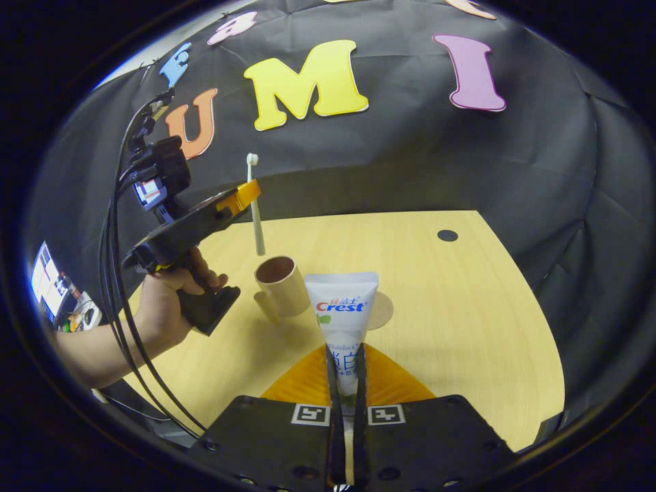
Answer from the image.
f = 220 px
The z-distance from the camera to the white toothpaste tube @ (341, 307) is 12 centimetres.
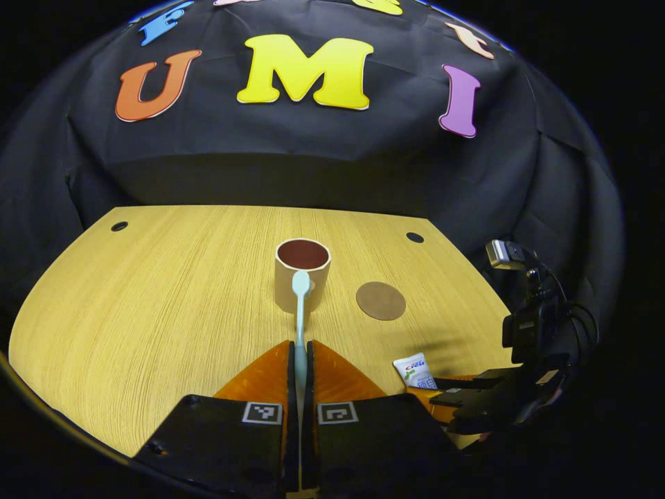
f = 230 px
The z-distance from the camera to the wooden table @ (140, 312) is 27 centimetres.
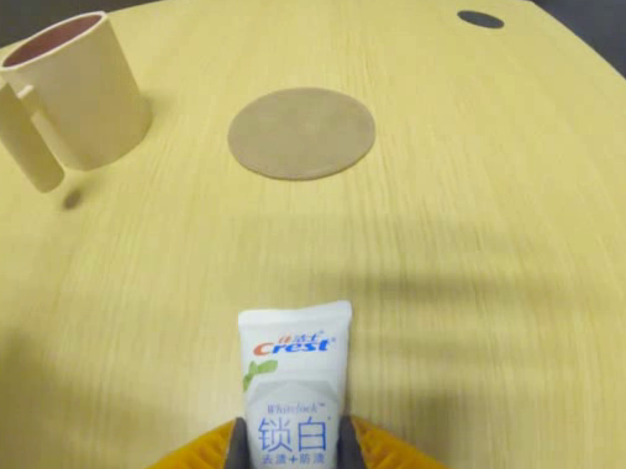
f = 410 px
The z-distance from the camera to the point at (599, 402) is 13 centimetres.
